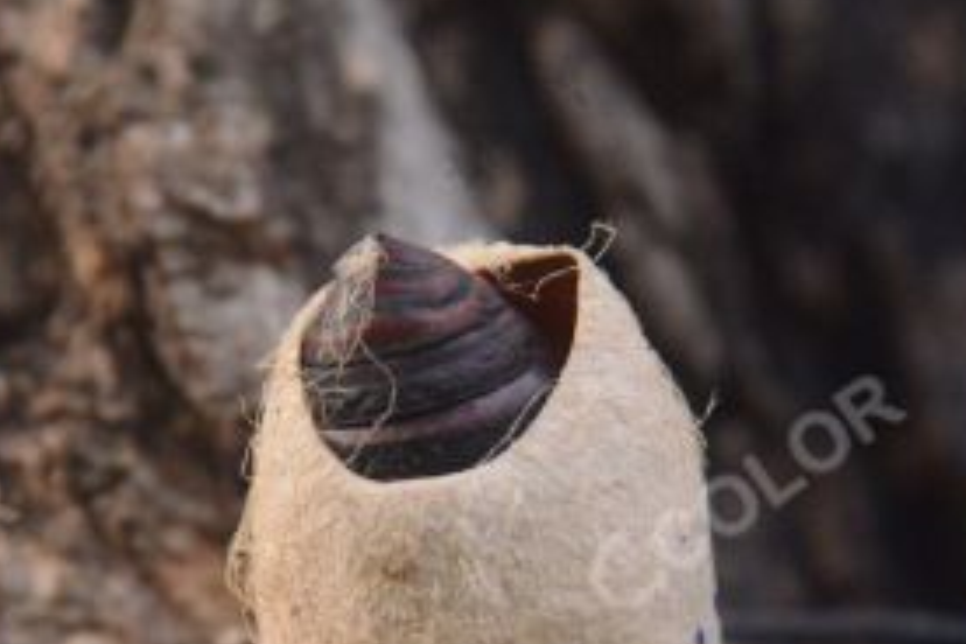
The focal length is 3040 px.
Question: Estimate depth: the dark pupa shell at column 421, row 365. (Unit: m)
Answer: 0.126 m

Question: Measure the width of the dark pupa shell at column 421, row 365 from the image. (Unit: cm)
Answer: 1.0 cm

